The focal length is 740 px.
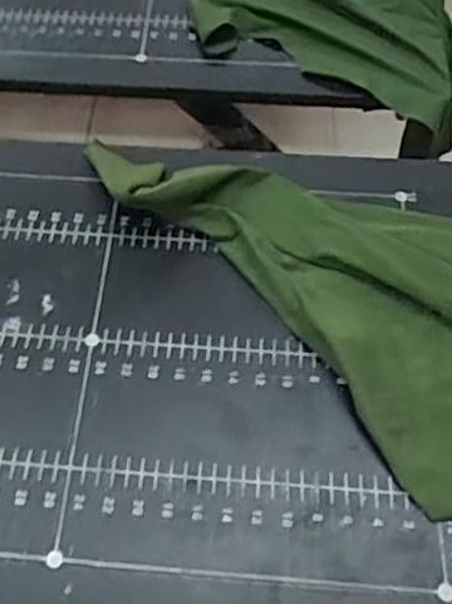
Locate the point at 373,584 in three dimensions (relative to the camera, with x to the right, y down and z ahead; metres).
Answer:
(0.092, 0.177, 0.495)

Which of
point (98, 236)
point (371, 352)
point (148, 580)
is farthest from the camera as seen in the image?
point (98, 236)

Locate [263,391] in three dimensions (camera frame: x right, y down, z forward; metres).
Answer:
(0.027, 0.065, 0.559)

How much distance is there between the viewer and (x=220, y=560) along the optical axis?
1.635ft

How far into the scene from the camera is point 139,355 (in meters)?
0.569

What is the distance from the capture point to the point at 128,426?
1.767 feet

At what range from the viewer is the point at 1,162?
2.158 ft

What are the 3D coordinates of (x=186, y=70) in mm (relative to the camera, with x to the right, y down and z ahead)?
(-39, -230, 725)

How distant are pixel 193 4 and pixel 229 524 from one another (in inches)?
20.48

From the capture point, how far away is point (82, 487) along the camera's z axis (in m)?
0.516

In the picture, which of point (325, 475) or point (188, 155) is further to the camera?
point (188, 155)

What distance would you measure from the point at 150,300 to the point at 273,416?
0.134m

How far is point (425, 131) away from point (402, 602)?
436mm

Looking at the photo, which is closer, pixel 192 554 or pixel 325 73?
pixel 192 554

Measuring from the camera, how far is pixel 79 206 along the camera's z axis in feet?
2.059

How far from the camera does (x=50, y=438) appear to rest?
53.2 cm

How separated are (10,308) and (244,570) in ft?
0.853

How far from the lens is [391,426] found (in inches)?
20.63

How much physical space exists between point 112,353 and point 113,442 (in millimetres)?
70

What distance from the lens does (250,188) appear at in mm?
611

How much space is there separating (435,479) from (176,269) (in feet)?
0.816

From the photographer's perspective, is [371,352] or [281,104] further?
[281,104]

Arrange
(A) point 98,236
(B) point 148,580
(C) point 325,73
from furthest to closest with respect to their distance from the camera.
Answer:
(C) point 325,73, (A) point 98,236, (B) point 148,580
